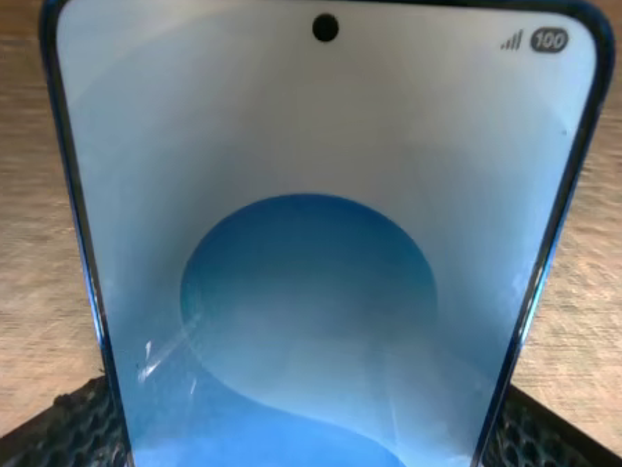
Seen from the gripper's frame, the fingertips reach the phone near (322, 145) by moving 0.2 cm to the right, 5.7 cm up and 0.6 cm back.
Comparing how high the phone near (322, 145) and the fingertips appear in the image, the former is higher.
